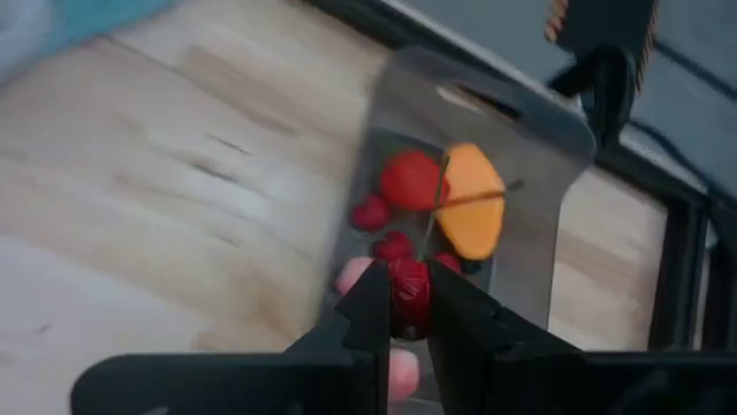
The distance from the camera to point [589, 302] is 30 centimeters.
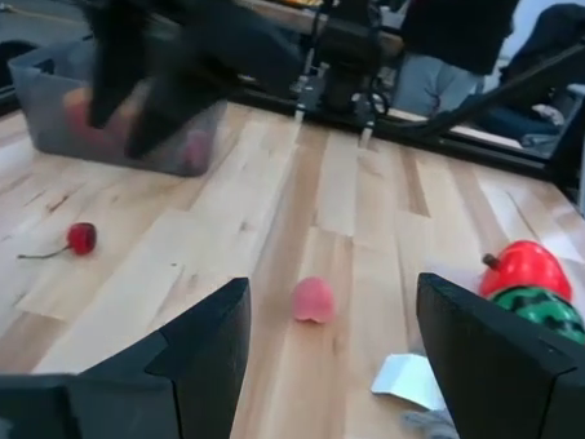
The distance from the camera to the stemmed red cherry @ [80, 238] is 30 centimeters.
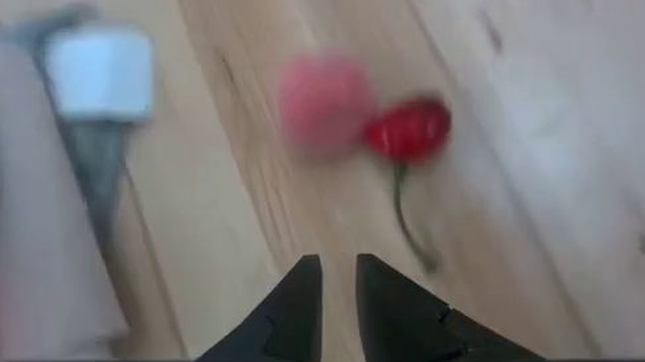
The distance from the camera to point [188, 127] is 16 centimeters.
